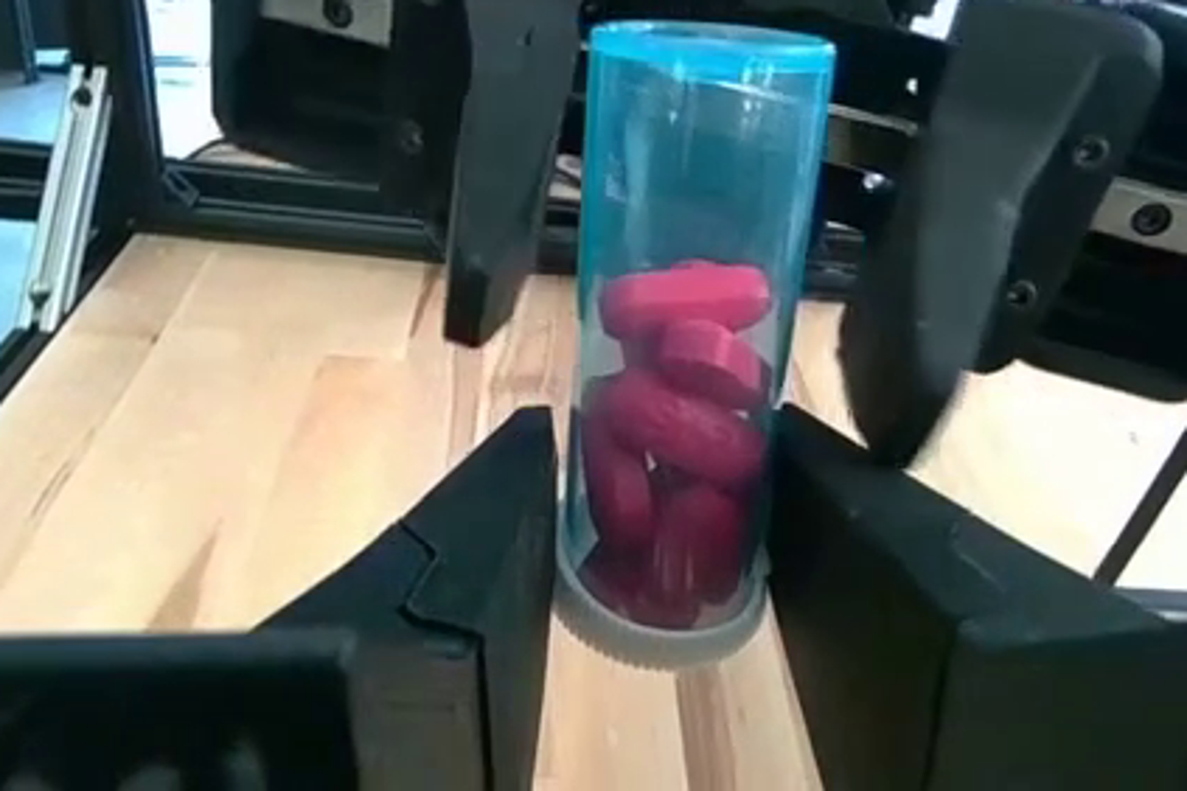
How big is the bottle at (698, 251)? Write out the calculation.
Actual size ≈ 6.6 cm
Opposite edges: (673, 665), (713, 26)
Apparent size = √((713 − 673)² + (665 − 26)²) = 640 px
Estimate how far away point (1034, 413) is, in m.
0.536
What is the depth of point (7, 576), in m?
0.353
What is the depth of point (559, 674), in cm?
34.9
